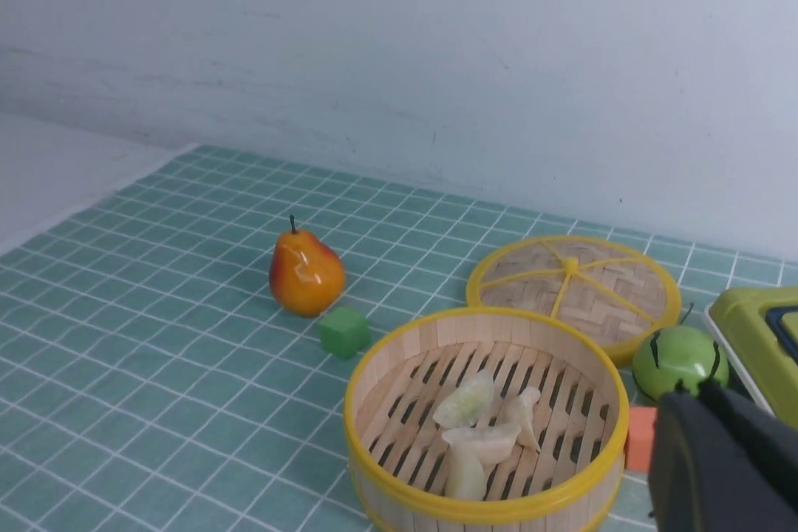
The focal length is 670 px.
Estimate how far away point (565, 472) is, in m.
0.503
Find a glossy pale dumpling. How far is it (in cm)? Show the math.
Position in the image: (462, 408)
Edges: (444, 426), (493, 380)
Apparent size = √((493 - 444)² + (426 - 380)²) = 67 px
True size ≈ 5.6 cm
Depth = focal length · true size / apparent size = 670 · 5.6 / 67 = 56.0 cm
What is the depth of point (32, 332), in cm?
75.1
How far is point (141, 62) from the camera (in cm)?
113.2
